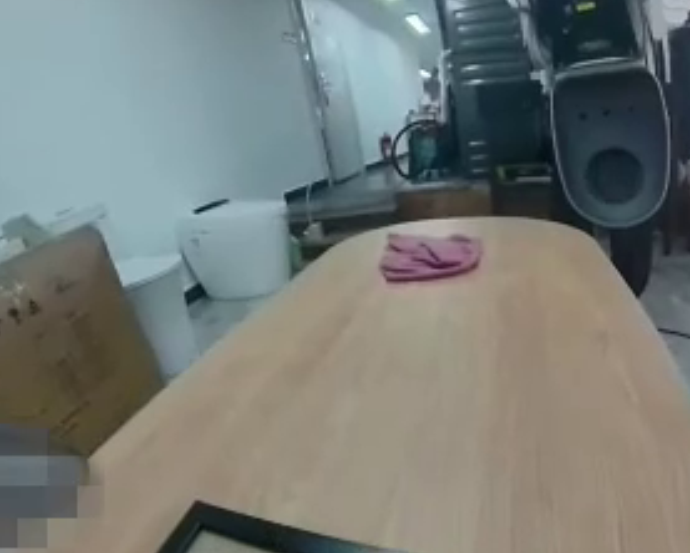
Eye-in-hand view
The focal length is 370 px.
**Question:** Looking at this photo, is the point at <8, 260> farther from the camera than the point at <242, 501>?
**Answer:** yes

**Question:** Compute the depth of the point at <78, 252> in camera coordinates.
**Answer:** about 806 millimetres

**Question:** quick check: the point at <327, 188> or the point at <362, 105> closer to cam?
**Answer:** the point at <327, 188>

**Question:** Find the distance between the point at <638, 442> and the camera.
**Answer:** about 196 millimetres

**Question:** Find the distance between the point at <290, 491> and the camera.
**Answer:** about 212 millimetres

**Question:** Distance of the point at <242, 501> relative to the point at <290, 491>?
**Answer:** about 33 millimetres

